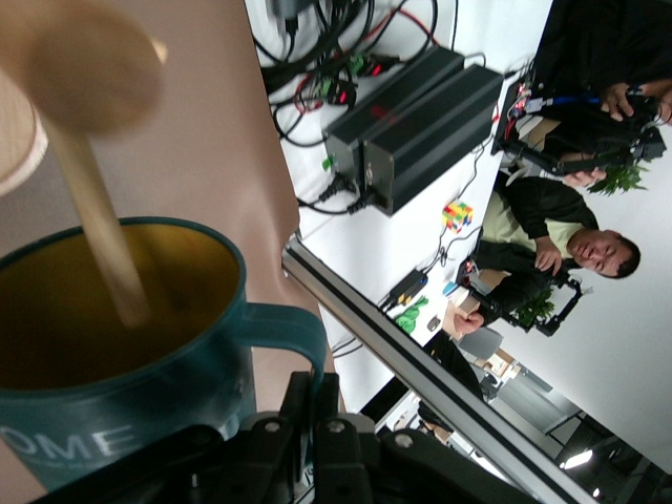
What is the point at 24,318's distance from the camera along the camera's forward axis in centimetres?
13.9

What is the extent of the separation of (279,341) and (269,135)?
1.344 feet

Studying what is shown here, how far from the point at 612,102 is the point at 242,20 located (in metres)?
1.560

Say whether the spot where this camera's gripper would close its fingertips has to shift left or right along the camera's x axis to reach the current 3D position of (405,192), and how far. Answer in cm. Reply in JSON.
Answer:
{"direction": "right", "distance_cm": 10.7}

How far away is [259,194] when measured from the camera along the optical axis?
53.4 centimetres

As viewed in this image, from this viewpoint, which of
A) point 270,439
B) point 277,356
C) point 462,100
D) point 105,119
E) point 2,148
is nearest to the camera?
point 105,119

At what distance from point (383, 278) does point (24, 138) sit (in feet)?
2.724

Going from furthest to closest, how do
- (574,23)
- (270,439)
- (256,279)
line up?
(574,23) > (256,279) > (270,439)

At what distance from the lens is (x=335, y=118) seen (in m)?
0.573

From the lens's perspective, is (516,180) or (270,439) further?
(516,180)

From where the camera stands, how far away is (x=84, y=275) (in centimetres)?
15.1

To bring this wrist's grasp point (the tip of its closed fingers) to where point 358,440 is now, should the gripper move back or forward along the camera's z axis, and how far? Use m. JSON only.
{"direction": "back", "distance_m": 0.050}

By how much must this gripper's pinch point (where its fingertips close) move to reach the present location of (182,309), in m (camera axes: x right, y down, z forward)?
(-0.056, -0.040, 0.006)

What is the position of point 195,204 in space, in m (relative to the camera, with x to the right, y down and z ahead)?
(-0.168, -0.061, 0.475)

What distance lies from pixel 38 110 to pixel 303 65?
38.2cm

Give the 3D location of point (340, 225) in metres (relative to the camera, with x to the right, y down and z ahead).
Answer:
(0.003, -0.058, 0.752)

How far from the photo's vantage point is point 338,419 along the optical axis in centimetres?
12.4

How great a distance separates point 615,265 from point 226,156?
1.725 metres

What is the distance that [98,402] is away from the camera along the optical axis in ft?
0.319

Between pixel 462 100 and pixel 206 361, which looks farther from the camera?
pixel 462 100

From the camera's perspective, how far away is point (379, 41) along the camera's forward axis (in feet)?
1.797

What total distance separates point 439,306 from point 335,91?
1.202m

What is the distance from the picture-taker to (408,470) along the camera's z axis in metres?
0.102

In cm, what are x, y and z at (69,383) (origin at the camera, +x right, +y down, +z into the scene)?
(-10.0, 4.7, 15.0)

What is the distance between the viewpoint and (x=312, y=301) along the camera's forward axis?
2.678 ft

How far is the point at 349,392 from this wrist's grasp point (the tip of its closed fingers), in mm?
1298
